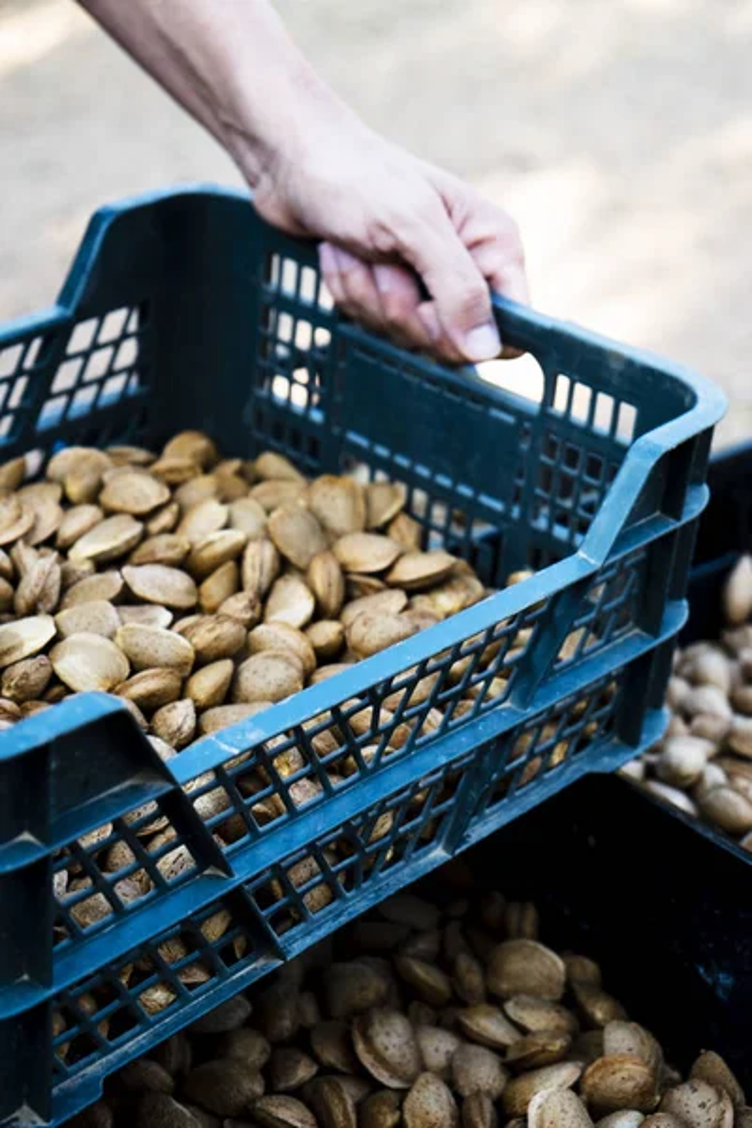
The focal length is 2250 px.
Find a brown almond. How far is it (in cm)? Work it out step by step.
Position in the image: (386, 1048)
Endpoints: (367, 1012), (408, 1087)
Apparent size = sqrt((408 - 367)^2 + (1087 - 1012)^2) = 85 px
Actual size: about 3.2 cm
Depth = focal length * actual size / apparent size = 2250 * 3.2 / 85 = 84.7 cm
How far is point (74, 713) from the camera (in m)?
0.654
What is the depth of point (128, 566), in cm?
91.0
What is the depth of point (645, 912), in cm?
87.9
